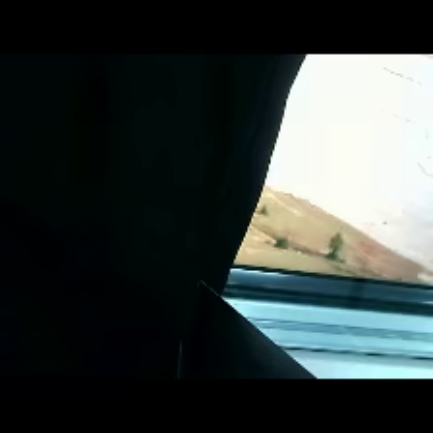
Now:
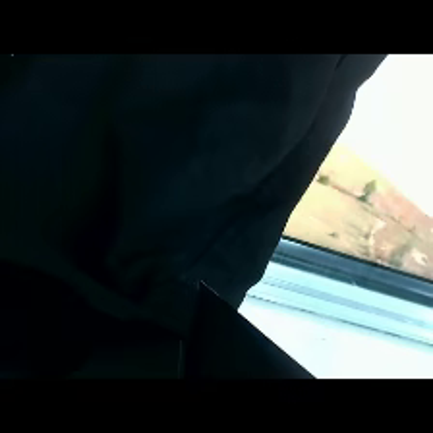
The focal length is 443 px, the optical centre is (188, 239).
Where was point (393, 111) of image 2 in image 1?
[306, 103]
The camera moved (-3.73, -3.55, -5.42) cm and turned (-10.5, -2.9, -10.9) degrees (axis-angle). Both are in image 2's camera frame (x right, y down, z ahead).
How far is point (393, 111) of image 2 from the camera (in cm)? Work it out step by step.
Same point in image 1: (306, 103)
Lens distortion: small
Corrected for the turn = (306, 103) rotated by (10.5, 2.9, 10.9) degrees = (374, 35)
Shift in y = 35 − 111 = -76 px
Pixels from centre = 35 − 239 = -204 px
Depth = (focal length × move down − pixels from centre × move ahead) / shift = (443 × (-3.55) − (-204) × (-5.42)) / (-76) = (-1572.65 − 1105.68) / (-76) = -2678.33 / (-76) = 35.2 cm
